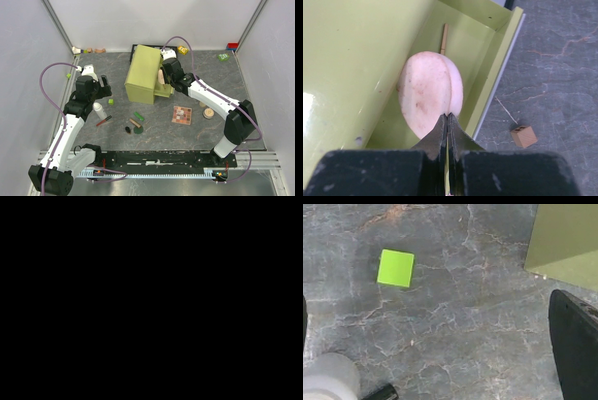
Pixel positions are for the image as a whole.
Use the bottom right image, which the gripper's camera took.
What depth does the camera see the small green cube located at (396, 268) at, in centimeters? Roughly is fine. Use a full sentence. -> Relative to the camera, the small green cube located at (396, 268) sits at a depth of 33 centimeters.
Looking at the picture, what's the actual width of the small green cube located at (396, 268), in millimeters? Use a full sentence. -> The small green cube located at (396, 268) is roughly 25 millimeters across.
